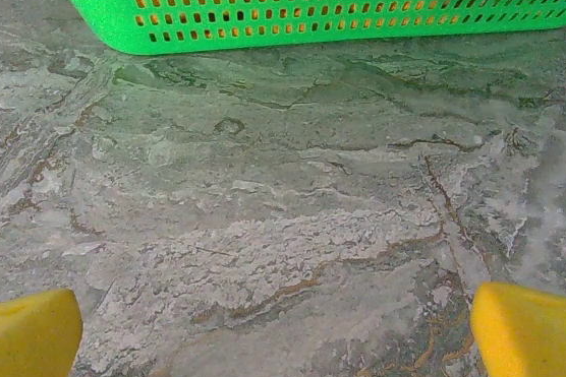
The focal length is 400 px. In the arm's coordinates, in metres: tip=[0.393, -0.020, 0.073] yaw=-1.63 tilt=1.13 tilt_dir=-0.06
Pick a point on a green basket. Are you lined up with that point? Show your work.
Green basket: pixel (250, 8)
Spot straight below the gripper: (274, 361)
Offset right in the picture ≈ -0.010 m
Offset up in the picture ≈ 0.153 m
Picture right, in the arm's axes = (cos(yaw), sin(yaw)) = (cos(-1.63), sin(-1.63)) = (-0.059, -0.998)
Picture up, in the arm's axes = (-sin(yaw), cos(yaw)) = (0.998, -0.059)
Move = offset right * picture right + offset up * picture up = -0.010 * (-0.059, -0.998) + 0.153 * (0.998, -0.059) = (0.153, 0.001) m
Target = tip + move = (0.393, -0.020) + (0.153, 0.001) = (0.546, -0.019) m
Length of the move = sqrt(0.153^2 + 0.001^2) = 0.153 m
Lined up (within 0.02 m)? 0.153 >= 0.02, so no
